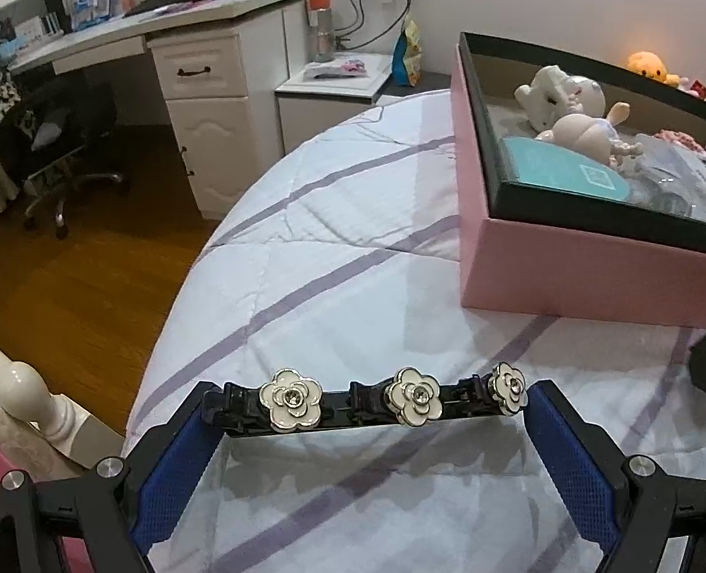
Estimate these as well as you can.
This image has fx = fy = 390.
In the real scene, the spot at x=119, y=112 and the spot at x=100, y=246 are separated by 101 cm, point to point.
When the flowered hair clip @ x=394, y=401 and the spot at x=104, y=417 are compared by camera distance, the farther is the spot at x=104, y=417.
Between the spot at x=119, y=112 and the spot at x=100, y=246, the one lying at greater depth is the spot at x=119, y=112.
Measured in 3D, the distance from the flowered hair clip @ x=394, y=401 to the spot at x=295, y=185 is 15 cm.
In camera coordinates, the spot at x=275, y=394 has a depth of 9 cm.
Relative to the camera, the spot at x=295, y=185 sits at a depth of 21 cm.
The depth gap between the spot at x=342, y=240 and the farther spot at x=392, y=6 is 87 cm.
